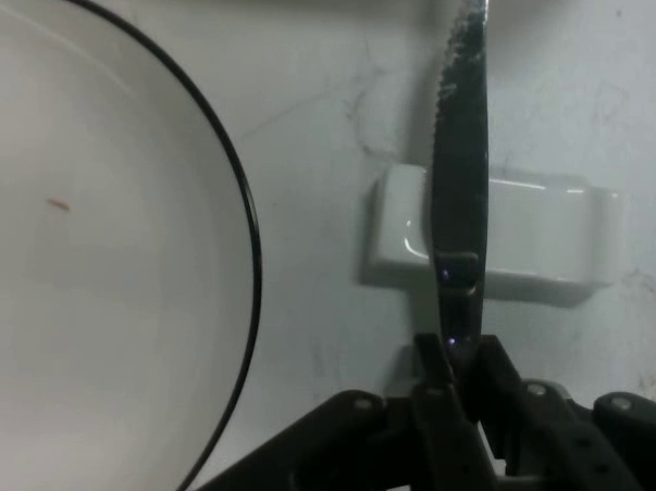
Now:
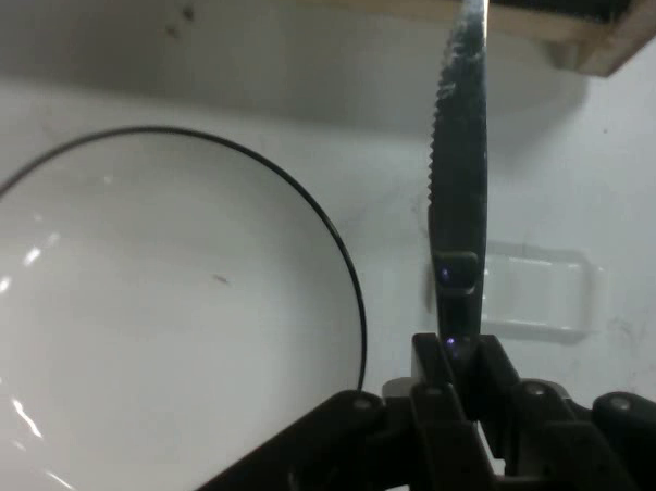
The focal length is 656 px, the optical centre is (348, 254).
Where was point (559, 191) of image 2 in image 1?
[556, 93]
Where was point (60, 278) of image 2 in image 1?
out of view
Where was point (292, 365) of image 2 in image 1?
[168, 332]
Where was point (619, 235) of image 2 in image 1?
[639, 154]
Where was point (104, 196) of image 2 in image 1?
out of view
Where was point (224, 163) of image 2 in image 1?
[73, 35]
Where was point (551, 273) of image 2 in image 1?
[543, 200]
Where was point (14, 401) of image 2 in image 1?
out of view
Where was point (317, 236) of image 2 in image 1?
[206, 142]
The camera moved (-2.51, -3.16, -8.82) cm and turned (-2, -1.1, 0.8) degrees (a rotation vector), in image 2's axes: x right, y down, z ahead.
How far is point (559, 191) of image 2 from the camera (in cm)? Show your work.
In image 1: (556, 93)
Lens distortion: small
Corrected for the turn = (556, 93) rotated by (2, 1.1, -0.8) degrees = (570, 64)
Parallax in y = 64 − 191 = -127 px
Pixels from centre = 64 − 254 = -190 px
Depth = (focal length × move down − pixels from centre × move ahead) / parallax = (656 × (-3.16) − (-190) × (-8.82)) / (-127) = (-2072.96 − 1675.8) / (-127) = -3748.76 / (-127) = 29.5 cm
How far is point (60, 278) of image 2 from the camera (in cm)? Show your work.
In image 1: out of view, so can't triangulate
Estimated depth ≈ 28.8 cm
